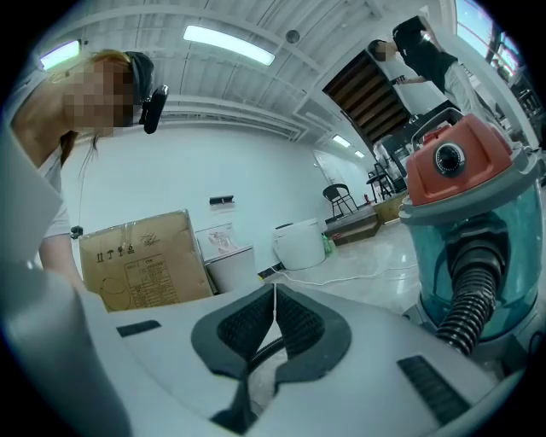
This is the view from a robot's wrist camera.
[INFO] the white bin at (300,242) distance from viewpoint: 126.9 cm
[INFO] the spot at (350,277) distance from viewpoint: 68.6 cm
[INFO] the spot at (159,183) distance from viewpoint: 119.1 cm
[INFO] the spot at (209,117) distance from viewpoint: 172.8 cm
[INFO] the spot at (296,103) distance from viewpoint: 217.0 cm
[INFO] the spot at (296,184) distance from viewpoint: 244.4 cm
